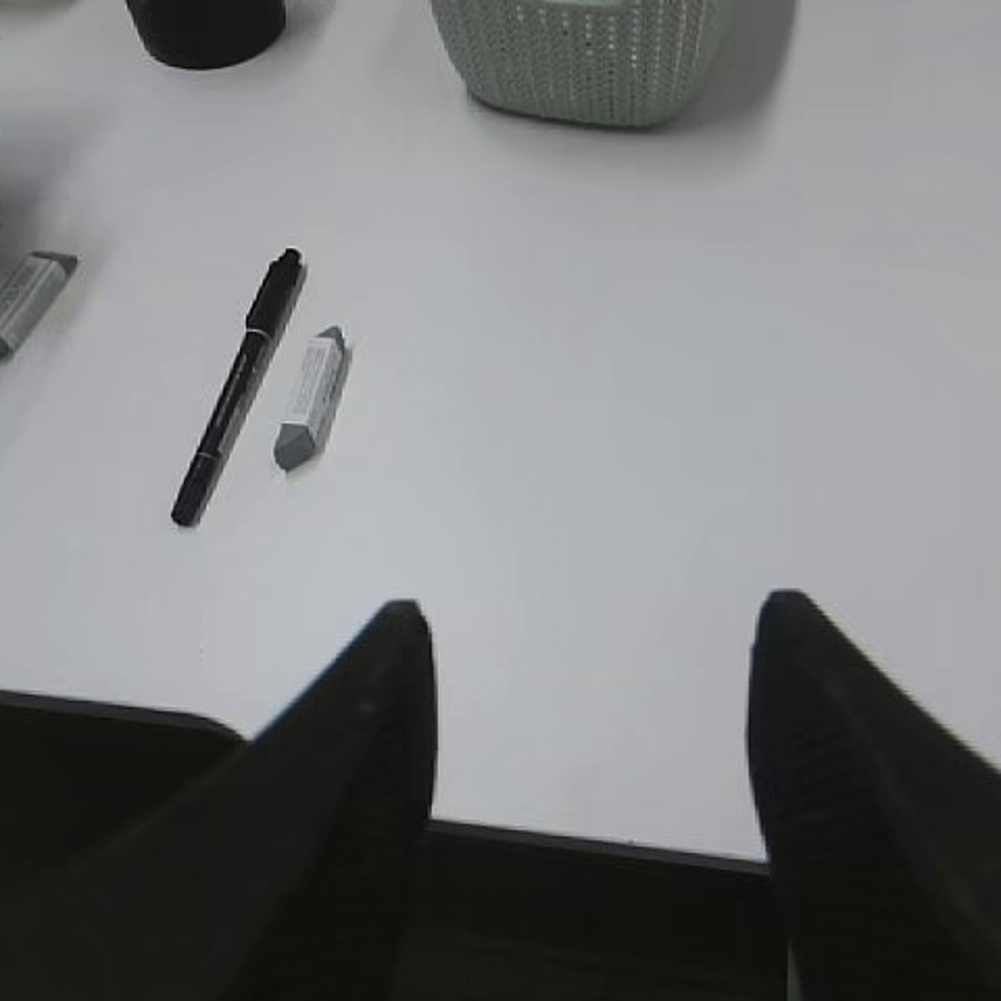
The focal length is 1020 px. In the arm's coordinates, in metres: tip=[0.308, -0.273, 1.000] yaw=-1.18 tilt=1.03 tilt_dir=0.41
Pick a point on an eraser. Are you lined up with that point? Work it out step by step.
Eraser: at (303, 432)
Where the gripper would land, going straight down: (618, 975)
Gap right in the picture ≈ -0.115 m
Gap up in the picture ≈ 0.186 m
Picture right, in the arm's axes = (cos(yaw), sin(yaw)) = (cos(-1.18), sin(-1.18)) = (0.381, -0.925)
Picture up, in the arm's axes = (-sin(yaw), cos(yaw)) = (0.925, 0.381)
Move = gap right × picture right + gap up × picture up = -0.115 × (0.381, -0.925) + 0.186 × (0.925, 0.381) = (0.128, 0.177) m
Goal = tip + move = (0.308, -0.273) + (0.128, 0.177) = (0.436, -0.096) m
Length of the move = √(0.128² + 0.177²) = 0.218 m
Lined up (within 0.02 m)? 0.218 ≥ 0.02, so no
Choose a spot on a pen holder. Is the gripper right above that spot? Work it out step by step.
Pen holder: at (624, 63)
Where the gripper would land, going straight down: (618, 975)
Gap right in the picture ≈ 0.014 m
Gap up in the picture ≈ 0.367 m
Picture right, in the arm's axes = (cos(yaw), sin(yaw)) = (cos(-1.18), sin(-1.18)) = (0.381, -0.925)
Picture up, in the arm's axes = (-sin(yaw), cos(yaw)) = (0.925, 0.381)
Move = gap right × picture right + gap up × picture up = 0.014 × (0.381, -0.925) + 0.367 × (0.925, 0.381) = (0.345, 0.127) m
Goal = tip + move = (0.308, -0.273) + (0.345, 0.127) = (0.653, -0.146) m
Length of the move = √(0.345² + 0.127²) = 0.368 m
Lined up (within 0.02 m)? 0.368 ≥ 0.02, so no
